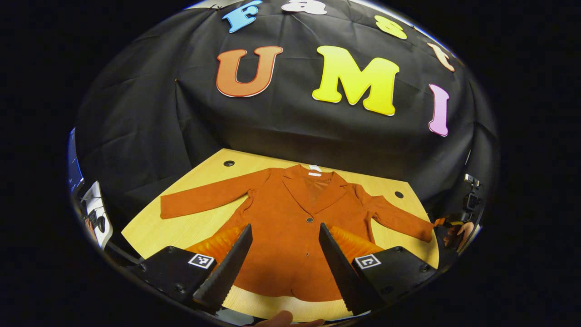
(1) From this vantage point, how far off is the surface at 276,163? Answer in a sentence.
Solution: From the lens, the surface at 276,163 is about 28.2 inches away.
(2) I'm trying to figure out if the surface at 293,228 or the surface at 363,139 is closer to the camera. Which? Answer in a sentence.
Solution: Measured from the camera, the closer of the surface at 293,228 and the surface at 363,139 is the surface at 293,228.
(3) Find the difference in distance from the camera, the surface at 207,156 versus the surface at 288,267. Answer in a sentence.
Solution: From the camera, the surface at 207,156 is more distant than the surface at 288,267 by 21.9 inches.
(4) please estimate depth for the surface at 287,69
Answer in a sentence.
Solution: The surface at 287,69 appears at a camera distance of 18.0 inches.
(5) Please verify whether the lens is less than 9 inches from the surface at 366,116. Yes or no?
Solution: No.
